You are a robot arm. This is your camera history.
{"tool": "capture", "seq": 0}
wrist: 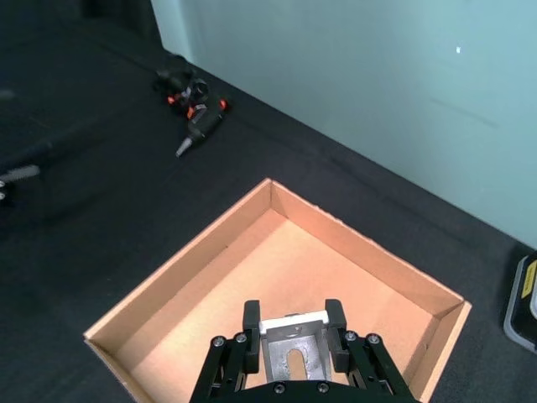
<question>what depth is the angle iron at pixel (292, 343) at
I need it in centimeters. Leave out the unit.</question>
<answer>15.3</answer>
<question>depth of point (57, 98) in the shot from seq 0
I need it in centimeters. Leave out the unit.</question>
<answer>47.0</answer>
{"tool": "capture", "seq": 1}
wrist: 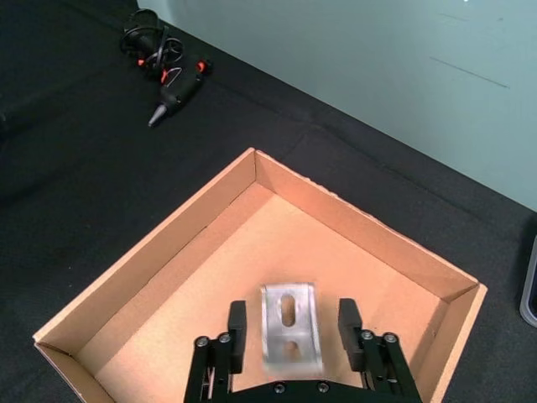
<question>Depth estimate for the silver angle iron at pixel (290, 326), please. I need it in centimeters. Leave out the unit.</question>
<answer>22.2</answer>
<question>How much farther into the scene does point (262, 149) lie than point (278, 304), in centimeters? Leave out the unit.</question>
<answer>10.8</answer>
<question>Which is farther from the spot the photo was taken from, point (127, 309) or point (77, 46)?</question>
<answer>point (77, 46)</answer>
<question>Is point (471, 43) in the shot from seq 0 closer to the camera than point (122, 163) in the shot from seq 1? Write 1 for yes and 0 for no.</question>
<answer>0</answer>
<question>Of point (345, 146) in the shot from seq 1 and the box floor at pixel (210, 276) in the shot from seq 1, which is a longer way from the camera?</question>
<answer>point (345, 146) in the shot from seq 1</answer>
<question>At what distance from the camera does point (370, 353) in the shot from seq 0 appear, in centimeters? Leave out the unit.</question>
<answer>13.5</answer>
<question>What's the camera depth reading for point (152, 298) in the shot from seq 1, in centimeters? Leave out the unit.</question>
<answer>24.3</answer>
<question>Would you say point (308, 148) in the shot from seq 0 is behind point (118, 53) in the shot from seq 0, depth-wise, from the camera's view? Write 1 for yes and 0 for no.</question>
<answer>0</answer>
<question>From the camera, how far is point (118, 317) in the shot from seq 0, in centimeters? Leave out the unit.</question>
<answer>23.9</answer>
